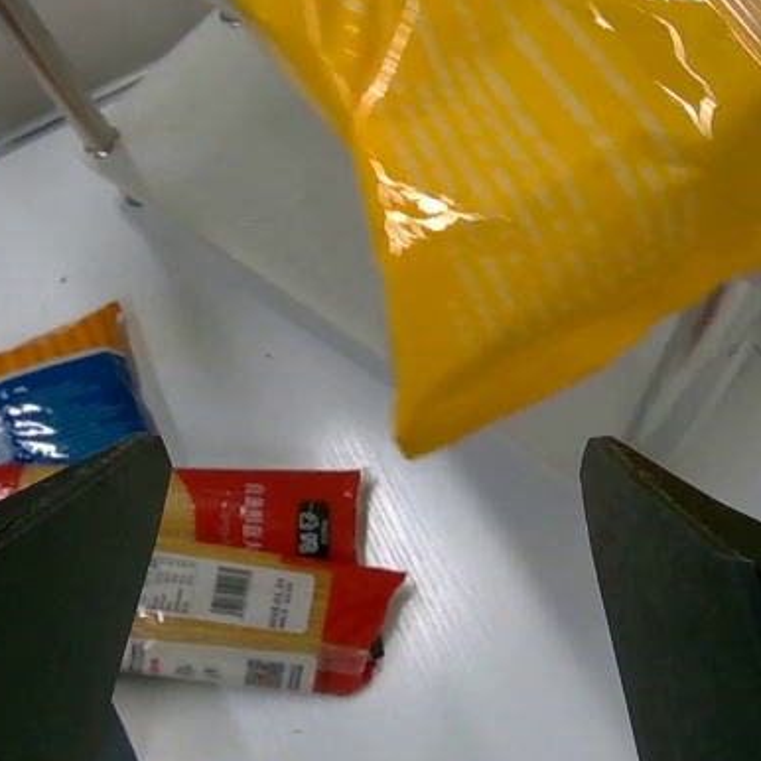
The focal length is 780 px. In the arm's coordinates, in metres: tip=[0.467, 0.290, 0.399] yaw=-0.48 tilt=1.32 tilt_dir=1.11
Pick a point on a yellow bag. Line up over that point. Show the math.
Yellow bag: at (610, 99)
Where the gripper would land: (447, 638)
Gap right in the image ≈ 0.049 m
Gap up in the image ≈ 0.066 m
Image right, in the arm's axes = (cos(yaw), sin(yaw)) = (cos(-0.48), sin(-0.48)) = (0.887, -0.462)
Image up, in the arm's axes = (-sin(yaw), cos(yaw)) = (0.462, 0.887)
Move = gap right × image right + gap up × image up = 0.049 × (0.887, -0.462) + 0.066 × (0.462, 0.887) = (0.074, 0.036) m
Target = tip + move = (0.467, 0.290) + (0.074, 0.036) = (0.541, 0.326) m
Distance to move = √(0.074² + 0.036²) = 0.082 m
Lined up before moving (within 0.02 m)? 0.082 ≥ 0.02, so no
